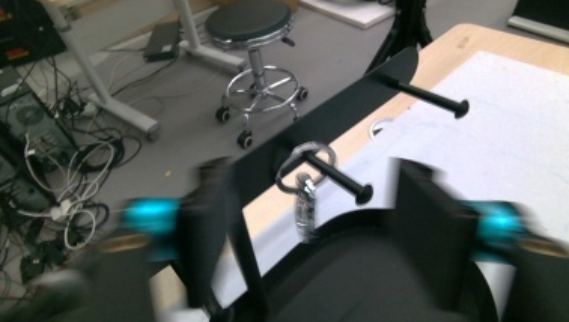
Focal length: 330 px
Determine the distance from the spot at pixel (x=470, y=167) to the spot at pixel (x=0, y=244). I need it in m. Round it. 1.50 m.
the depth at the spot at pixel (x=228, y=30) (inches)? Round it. 43 in.
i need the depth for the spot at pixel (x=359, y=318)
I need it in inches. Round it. 10 in.
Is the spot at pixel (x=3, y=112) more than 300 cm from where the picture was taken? No.
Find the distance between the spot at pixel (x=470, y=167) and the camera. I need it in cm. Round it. 36 cm.
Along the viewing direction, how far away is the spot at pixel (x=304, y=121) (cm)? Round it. 14 cm.
